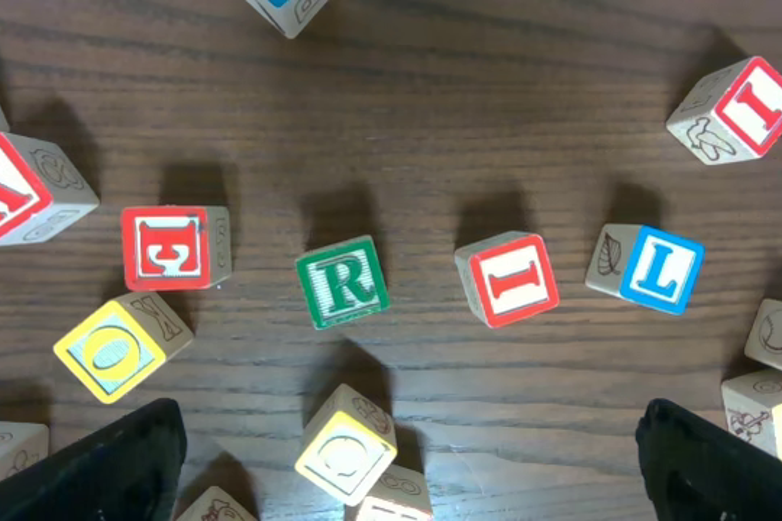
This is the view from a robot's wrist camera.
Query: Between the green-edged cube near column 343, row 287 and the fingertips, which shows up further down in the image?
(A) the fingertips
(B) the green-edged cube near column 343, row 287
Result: A
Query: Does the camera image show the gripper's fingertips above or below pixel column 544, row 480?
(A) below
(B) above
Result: B
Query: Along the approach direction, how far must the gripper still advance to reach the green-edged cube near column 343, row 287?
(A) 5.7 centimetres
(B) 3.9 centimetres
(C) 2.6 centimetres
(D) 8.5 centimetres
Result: D
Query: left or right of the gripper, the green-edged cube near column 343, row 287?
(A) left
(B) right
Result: A
